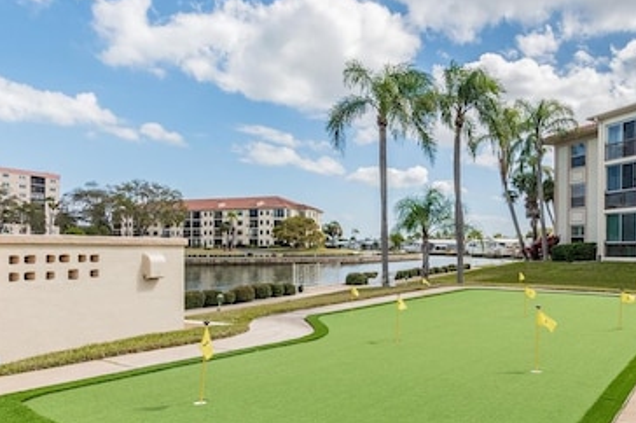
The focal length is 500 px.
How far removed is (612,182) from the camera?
87.1 feet

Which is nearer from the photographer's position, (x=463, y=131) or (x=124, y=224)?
(x=463, y=131)

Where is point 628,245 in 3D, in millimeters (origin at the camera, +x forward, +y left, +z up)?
(25147, -16795, -1840)

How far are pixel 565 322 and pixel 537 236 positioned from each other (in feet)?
83.6

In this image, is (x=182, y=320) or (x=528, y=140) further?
(x=528, y=140)

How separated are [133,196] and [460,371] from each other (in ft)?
254

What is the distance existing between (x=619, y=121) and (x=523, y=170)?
21.4 ft

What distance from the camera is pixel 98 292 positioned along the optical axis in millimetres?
9271

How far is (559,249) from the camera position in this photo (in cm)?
2828

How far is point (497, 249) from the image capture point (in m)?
65.1

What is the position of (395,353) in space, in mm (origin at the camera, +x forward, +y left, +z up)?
(7201, -1168, -2108)

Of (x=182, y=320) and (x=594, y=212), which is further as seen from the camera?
(x=594, y=212)

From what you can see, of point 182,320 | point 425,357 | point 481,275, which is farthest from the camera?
point 481,275

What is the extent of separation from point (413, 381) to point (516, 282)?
17697 millimetres

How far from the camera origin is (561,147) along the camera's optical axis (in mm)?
31352

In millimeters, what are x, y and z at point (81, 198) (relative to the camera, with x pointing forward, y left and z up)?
(76218, 32585, 1505)

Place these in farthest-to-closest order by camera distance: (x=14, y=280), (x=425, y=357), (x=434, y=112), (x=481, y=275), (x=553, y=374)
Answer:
(x=481, y=275) → (x=434, y=112) → (x=14, y=280) → (x=425, y=357) → (x=553, y=374)

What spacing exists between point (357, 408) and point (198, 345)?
4.27 metres

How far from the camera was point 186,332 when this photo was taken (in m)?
9.61

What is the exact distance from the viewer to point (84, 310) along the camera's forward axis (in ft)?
29.6

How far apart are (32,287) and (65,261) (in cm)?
63

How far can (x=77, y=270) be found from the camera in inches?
354

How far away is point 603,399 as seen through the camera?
4.65 m
